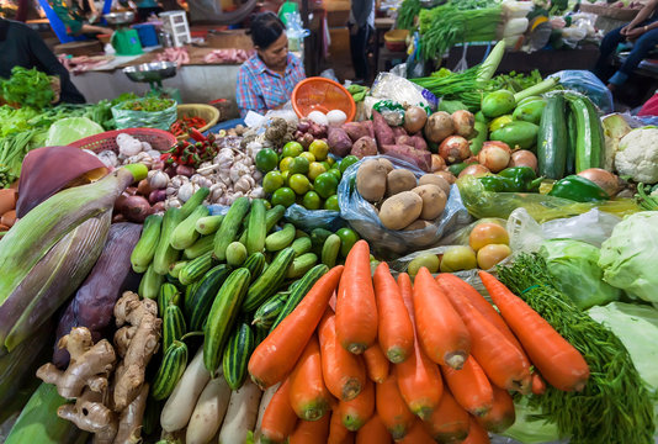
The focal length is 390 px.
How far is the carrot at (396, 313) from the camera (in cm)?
52.6
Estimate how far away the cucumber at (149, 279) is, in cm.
70.2
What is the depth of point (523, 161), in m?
1.09
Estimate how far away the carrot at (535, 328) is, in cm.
52.3
